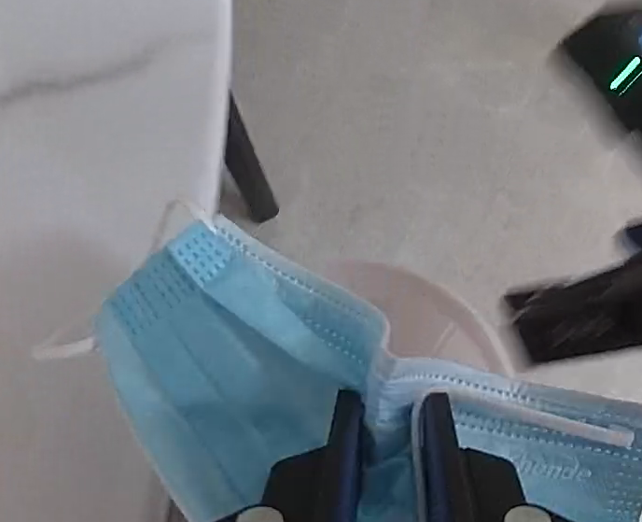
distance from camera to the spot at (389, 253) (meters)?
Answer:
0.997 meters
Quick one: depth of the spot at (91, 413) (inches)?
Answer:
6.6 inches
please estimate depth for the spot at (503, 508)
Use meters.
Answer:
0.079 meters
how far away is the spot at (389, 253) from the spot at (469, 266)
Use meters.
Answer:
0.143 meters
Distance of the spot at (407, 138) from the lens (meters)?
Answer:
1.090 meters
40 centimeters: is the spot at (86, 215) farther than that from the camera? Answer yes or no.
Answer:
no
